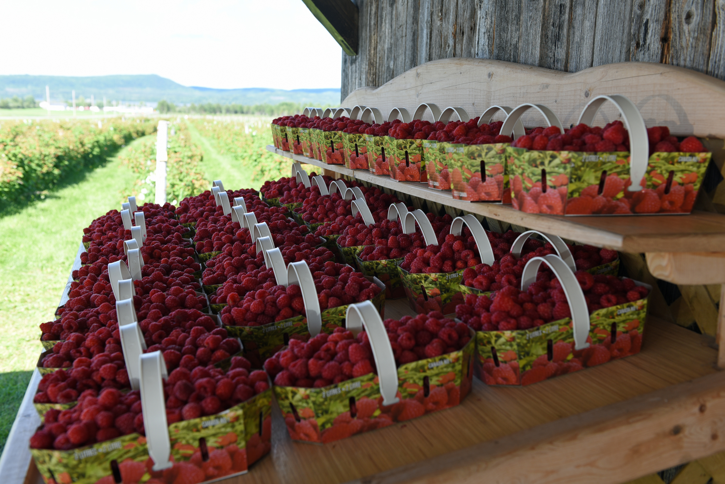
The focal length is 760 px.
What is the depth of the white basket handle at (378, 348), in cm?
93.4
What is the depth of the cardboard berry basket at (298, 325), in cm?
119.1
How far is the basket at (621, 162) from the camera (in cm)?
96.4
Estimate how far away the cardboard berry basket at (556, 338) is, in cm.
106.1
